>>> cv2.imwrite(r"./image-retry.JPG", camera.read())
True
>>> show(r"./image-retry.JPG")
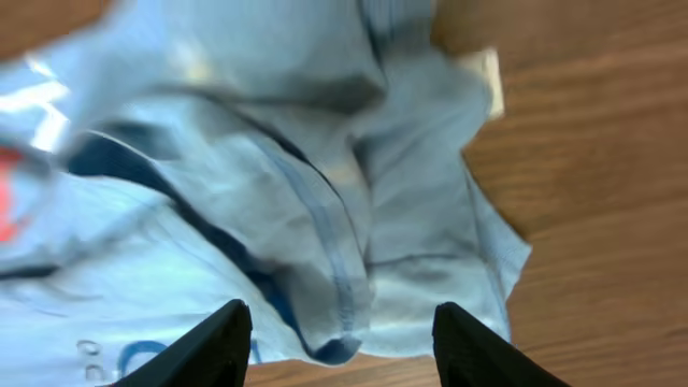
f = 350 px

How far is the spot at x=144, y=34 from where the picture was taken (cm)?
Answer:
14.0 centimetres
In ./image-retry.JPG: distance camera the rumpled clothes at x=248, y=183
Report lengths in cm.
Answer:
13.9 centimetres
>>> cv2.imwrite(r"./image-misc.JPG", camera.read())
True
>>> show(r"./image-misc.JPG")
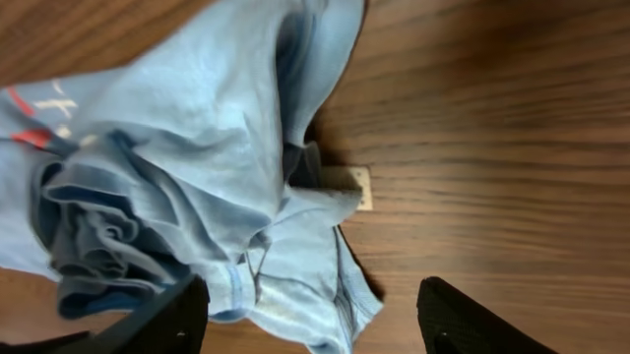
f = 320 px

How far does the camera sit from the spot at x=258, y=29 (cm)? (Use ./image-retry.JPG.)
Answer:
13.6 centimetres
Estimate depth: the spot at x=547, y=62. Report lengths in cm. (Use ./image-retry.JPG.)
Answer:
13.5 centimetres
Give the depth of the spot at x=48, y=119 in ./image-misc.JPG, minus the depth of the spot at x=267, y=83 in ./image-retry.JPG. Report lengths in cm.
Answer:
5.8 centimetres
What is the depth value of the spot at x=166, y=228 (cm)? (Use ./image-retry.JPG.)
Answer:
14.6 centimetres
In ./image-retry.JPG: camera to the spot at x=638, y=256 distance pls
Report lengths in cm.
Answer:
17.3 centimetres
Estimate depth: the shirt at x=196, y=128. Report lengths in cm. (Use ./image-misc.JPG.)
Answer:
14.8 centimetres
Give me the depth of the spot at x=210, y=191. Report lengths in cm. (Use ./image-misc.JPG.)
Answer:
15.1 centimetres
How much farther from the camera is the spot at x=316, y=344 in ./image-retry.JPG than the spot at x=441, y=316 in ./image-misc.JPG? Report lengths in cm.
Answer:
8.0 centimetres
